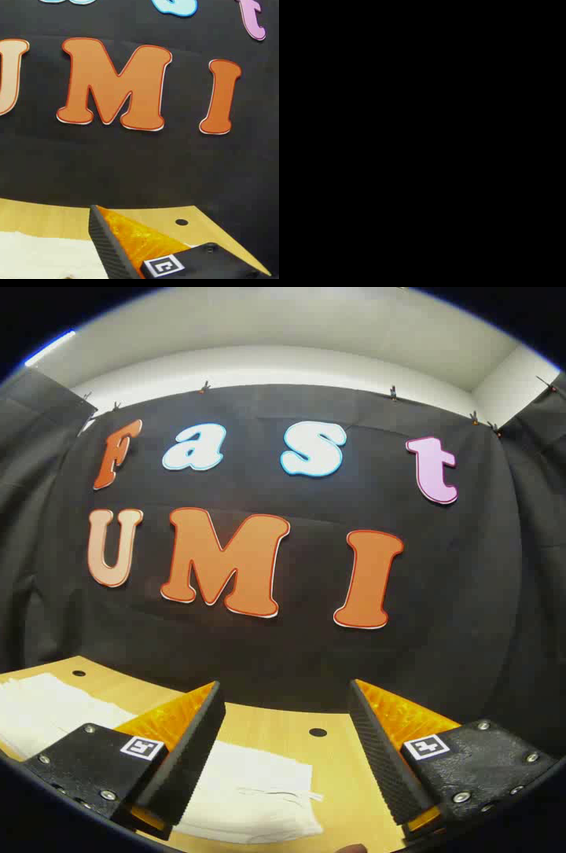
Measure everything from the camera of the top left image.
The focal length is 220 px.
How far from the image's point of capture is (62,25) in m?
0.608

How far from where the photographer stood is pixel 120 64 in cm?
67.5

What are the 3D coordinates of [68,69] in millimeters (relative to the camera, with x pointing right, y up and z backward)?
(-218, 258, -655)

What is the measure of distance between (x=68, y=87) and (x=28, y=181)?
1.448 feet

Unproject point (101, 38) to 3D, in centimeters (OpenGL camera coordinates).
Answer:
(-9.7, 36.8, -64.6)

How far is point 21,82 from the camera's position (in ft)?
2.083

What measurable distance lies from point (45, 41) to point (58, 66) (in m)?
0.112

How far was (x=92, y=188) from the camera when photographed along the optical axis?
788 millimetres

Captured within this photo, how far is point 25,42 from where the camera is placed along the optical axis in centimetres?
59.3

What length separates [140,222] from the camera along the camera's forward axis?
0.784 meters

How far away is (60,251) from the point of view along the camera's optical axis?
1.933 feet

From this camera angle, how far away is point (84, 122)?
711 mm

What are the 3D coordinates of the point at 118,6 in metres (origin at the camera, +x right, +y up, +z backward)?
(-0.021, 0.501, -0.627)

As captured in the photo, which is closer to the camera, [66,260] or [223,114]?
[66,260]

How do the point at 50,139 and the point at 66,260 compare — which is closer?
the point at 66,260

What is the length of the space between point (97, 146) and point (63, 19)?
0.505 metres

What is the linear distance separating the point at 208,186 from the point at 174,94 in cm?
41.0

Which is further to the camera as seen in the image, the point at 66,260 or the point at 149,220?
the point at 149,220

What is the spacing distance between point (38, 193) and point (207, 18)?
3.227 ft

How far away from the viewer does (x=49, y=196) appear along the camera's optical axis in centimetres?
78.9

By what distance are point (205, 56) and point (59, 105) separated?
21.59 inches
